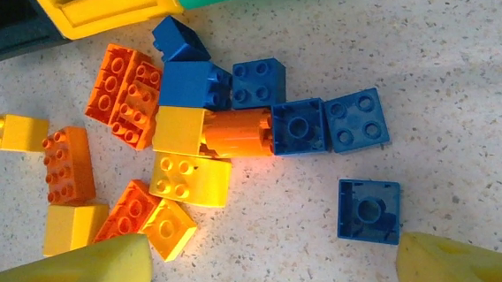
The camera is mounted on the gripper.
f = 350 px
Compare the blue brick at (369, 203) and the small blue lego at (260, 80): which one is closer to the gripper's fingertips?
the blue brick
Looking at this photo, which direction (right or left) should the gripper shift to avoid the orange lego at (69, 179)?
right
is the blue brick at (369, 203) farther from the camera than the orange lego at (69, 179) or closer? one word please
closer
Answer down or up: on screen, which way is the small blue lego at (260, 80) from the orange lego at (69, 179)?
up
